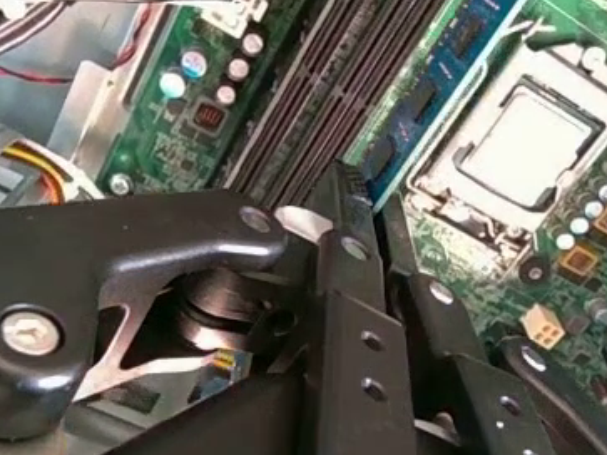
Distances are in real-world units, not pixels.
So how far is point column 126, row 22 from point column 4, row 449?
Answer:
17.5 cm
Estimate the distance between the camera and point column 86, row 14.
Answer:
21.9 cm
Which is further into the scene, point column 432, row 419 or point column 333, row 131?
Answer:
point column 333, row 131
Which one is less deep in the scene, point column 126, row 22 or point column 4, row 449?
Answer:
point column 4, row 449
